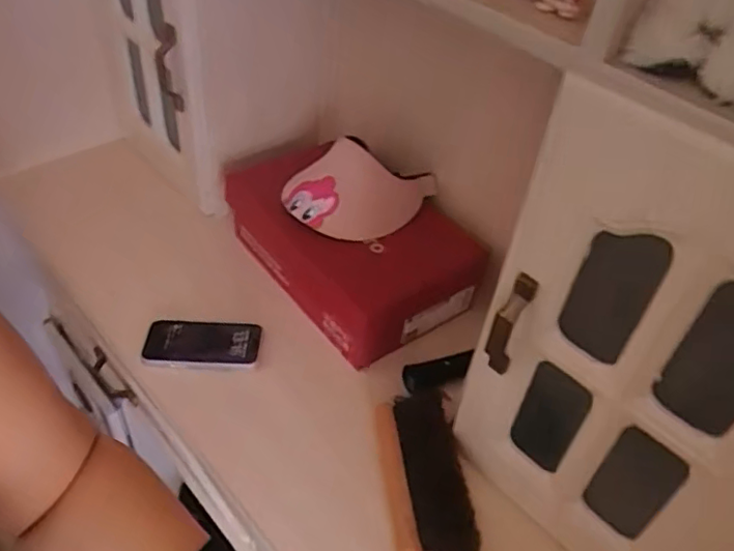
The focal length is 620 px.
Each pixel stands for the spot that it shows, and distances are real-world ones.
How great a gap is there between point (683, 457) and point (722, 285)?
16.2 centimetres

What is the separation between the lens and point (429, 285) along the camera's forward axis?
0.80 m

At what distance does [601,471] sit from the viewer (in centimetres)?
58.2

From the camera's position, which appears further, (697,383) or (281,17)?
(281,17)

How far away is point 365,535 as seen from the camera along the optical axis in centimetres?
63.3

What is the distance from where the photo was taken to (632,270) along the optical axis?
1.524 ft

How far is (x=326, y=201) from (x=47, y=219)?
1.320 feet

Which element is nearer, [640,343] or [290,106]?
[640,343]

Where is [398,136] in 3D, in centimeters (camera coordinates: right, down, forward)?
(4.1, -17.9, 79.6)

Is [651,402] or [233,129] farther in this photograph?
[233,129]

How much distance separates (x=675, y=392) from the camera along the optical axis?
482 millimetres

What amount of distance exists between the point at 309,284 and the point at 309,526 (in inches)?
11.62

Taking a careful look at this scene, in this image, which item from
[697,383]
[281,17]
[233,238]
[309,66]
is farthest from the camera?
[233,238]

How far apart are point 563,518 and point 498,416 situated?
12.0 centimetres

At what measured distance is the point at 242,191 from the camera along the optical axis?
2.939ft

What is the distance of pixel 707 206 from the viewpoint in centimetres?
39.7

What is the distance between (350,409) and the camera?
0.73m

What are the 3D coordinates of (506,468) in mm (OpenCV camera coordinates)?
(151, 209, 671)

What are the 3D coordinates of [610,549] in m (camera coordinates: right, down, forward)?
(0.237, 0.267, 0.605)

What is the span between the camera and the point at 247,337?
812mm

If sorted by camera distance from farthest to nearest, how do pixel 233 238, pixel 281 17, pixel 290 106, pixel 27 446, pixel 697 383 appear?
pixel 233 238, pixel 290 106, pixel 281 17, pixel 697 383, pixel 27 446

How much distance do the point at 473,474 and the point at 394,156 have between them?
0.42 m

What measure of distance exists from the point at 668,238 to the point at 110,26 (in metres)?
0.85
